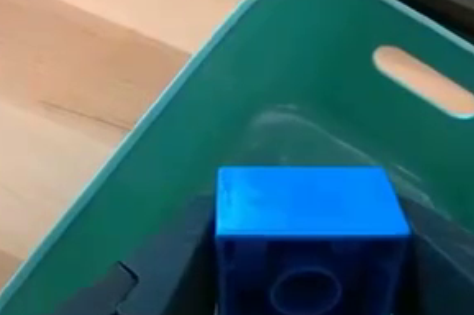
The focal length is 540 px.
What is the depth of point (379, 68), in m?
0.161
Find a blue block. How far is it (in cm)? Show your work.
Pixel: (314, 228)
Endpoints: (220, 299), (392, 299)
Span in pixels = 392 - 220 = 172 px
True span ≈ 3.0 cm
Distance from the camera = focal length · true span / span in pixels = 540 · 3.0 / 172 = 9.4 cm
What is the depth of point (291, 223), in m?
0.088
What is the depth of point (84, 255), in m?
0.125
